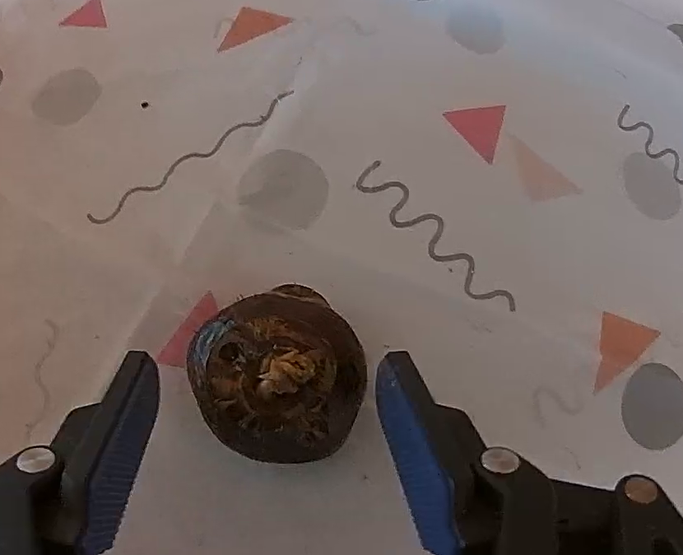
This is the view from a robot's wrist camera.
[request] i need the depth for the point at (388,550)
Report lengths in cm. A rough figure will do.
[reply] 13 centimetres
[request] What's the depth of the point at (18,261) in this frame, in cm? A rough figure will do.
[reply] 15 centimetres
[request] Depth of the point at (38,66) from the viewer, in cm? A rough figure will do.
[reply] 18 centimetres
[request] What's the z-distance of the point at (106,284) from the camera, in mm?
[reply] 154 millimetres
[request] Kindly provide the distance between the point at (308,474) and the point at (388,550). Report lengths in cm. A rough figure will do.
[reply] 3 centimetres
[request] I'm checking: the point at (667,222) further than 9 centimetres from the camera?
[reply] yep
